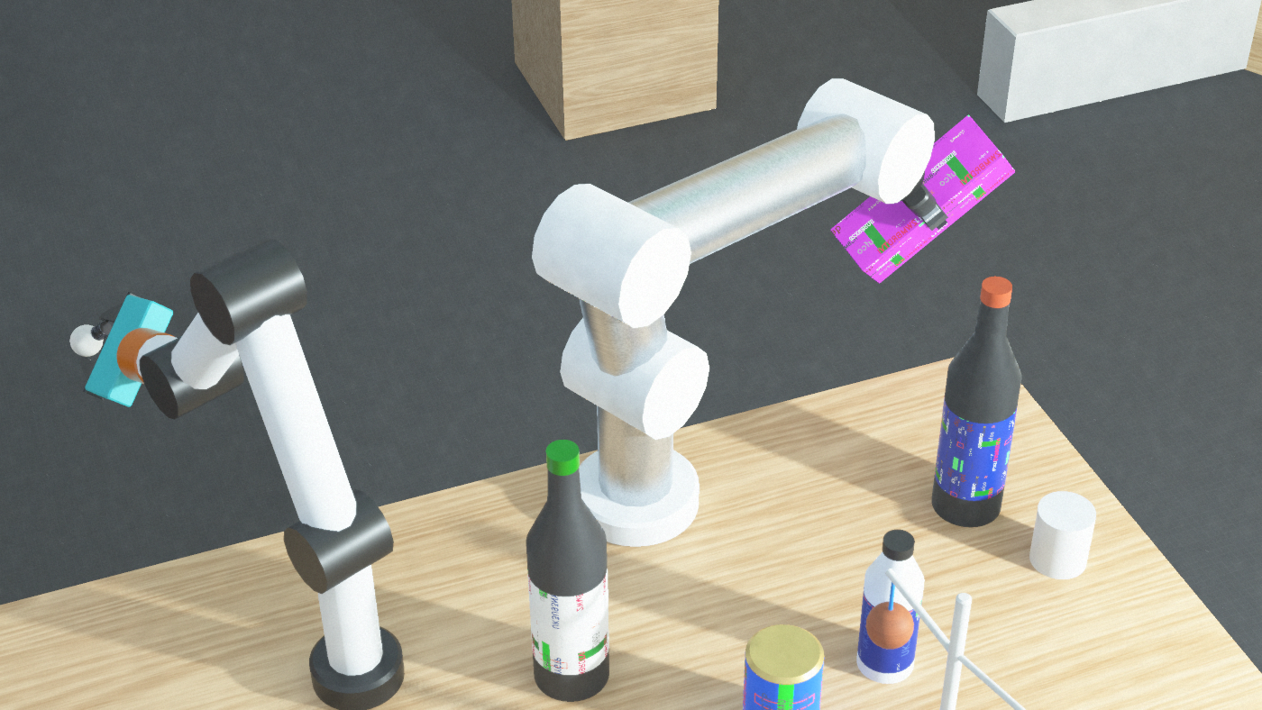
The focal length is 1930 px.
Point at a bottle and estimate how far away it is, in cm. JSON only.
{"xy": [978, 416], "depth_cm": 199.1}
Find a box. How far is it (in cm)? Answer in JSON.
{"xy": [952, 187], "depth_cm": 229.6}
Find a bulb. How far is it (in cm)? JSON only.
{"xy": [89, 338], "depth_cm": 209.1}
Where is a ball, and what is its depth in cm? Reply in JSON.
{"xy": [890, 625], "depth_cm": 171.9}
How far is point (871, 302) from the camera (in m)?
3.580
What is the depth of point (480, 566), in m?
2.052
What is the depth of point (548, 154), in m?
3.969
